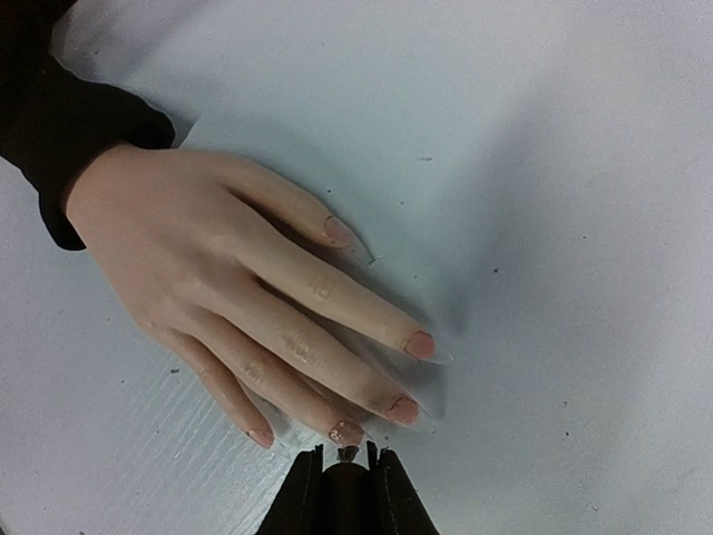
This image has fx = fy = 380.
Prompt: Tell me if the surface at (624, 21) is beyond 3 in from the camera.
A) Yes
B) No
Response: A

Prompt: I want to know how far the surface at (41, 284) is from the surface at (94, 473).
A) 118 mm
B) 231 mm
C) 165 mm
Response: A

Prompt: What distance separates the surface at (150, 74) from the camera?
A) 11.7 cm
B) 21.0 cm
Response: B

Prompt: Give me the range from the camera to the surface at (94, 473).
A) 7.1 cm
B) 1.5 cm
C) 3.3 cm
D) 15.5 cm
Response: D

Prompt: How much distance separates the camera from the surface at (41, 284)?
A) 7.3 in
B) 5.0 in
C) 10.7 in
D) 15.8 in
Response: A

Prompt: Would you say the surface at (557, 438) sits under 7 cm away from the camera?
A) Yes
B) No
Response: B

